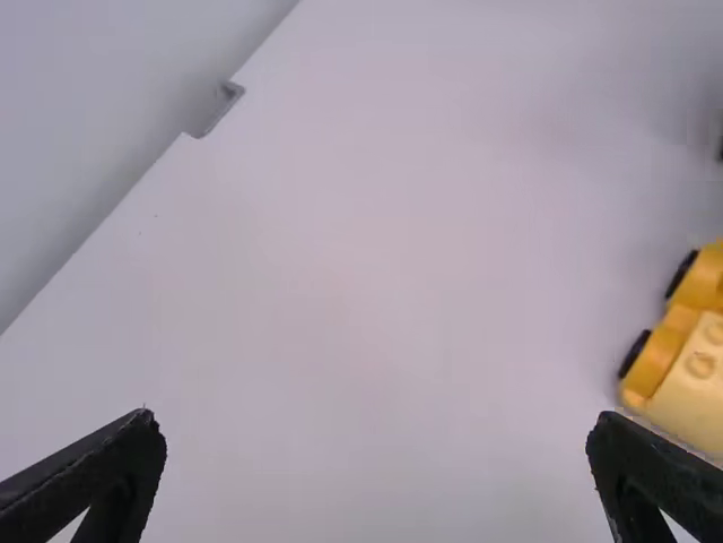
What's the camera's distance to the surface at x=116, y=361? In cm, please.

Roughly 31.7 cm.

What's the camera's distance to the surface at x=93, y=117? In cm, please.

Roughly 37.0 cm.

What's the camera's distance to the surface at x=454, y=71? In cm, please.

Roughly 33.6 cm.

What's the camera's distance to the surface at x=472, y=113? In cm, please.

Roughly 31.3 cm.

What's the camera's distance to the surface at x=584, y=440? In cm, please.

Roughly 21.0 cm.

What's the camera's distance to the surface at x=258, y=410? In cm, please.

Roughly 26.7 cm.

